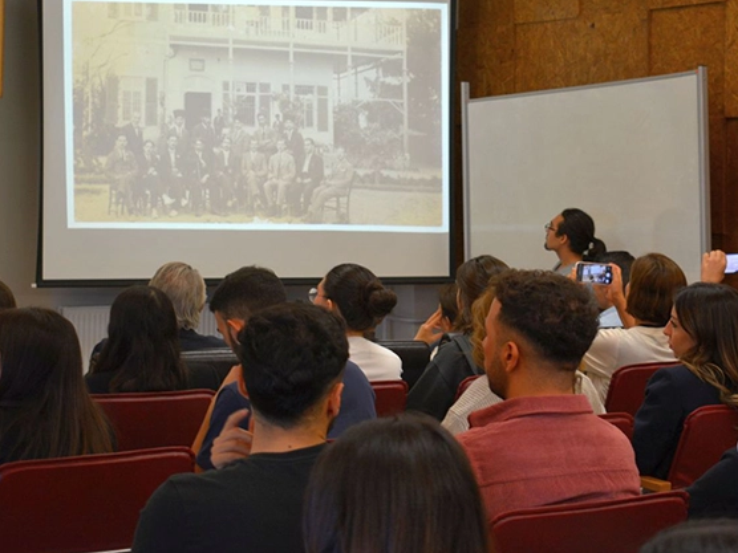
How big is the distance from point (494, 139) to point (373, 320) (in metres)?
3.69

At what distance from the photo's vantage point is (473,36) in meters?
7.75

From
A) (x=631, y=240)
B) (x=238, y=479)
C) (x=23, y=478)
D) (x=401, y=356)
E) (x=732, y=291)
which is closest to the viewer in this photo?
(x=238, y=479)

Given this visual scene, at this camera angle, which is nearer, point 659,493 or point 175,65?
point 659,493

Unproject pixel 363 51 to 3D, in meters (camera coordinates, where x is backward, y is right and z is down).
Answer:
(-7.19, -0.04, -1.42)

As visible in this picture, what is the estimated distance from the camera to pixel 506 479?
1.98 metres

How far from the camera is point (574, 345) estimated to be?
214 cm

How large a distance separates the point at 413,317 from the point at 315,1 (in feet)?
7.11

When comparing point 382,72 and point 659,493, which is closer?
point 659,493

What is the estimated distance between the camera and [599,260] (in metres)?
6.00

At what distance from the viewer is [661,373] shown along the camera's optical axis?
301cm

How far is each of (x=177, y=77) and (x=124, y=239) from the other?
1.05 meters

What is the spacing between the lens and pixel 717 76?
6.28 metres

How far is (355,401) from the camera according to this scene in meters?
2.65

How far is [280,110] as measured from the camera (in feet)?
23.5

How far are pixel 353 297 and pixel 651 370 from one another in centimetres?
95

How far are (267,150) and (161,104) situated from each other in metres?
0.71

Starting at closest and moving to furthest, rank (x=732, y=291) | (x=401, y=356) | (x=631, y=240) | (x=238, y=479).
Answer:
(x=238, y=479) < (x=732, y=291) < (x=401, y=356) < (x=631, y=240)

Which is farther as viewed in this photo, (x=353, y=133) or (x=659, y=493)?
(x=353, y=133)

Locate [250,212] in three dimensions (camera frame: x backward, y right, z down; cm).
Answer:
(-714, -74, -40)

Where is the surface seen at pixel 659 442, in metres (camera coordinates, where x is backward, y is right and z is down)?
(-3.01, 0.76, 0.44)

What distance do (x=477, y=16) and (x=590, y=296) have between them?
576 centimetres

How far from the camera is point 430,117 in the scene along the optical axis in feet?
23.9
